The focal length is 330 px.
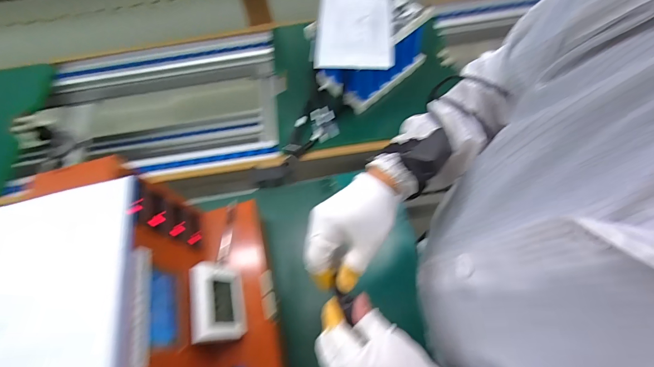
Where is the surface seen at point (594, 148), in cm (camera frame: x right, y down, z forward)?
(17.0, -2.3, 20.7)

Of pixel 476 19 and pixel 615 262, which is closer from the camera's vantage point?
pixel 615 262

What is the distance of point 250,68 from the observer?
1080mm

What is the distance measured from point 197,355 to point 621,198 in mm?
530

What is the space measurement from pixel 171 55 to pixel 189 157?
0.427m

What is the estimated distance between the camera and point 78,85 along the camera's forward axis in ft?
3.455

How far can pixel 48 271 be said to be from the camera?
0.388 m

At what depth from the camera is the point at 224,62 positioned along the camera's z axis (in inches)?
41.62

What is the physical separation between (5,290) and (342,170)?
1.995 ft

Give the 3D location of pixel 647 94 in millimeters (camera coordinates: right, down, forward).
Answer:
(180, -50, 183)

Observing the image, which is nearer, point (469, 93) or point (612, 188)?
point (612, 188)

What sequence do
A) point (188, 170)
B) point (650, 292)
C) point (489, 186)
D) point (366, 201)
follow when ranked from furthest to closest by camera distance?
point (188, 170)
point (366, 201)
point (489, 186)
point (650, 292)

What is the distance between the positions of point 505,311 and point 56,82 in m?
1.341

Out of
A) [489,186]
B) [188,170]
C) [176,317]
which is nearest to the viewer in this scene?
[489,186]

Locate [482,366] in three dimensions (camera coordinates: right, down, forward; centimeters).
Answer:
(13.2, 15.7, 27.8)

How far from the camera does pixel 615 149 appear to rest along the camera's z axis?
0.196m

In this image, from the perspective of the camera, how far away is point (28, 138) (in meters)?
0.935

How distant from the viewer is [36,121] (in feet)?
3.126

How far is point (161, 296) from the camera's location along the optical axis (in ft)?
1.528

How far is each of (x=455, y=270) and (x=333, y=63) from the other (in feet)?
1.677

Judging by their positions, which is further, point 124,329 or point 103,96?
point 103,96

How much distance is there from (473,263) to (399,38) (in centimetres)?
60.6

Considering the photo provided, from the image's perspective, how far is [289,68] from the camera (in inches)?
37.68
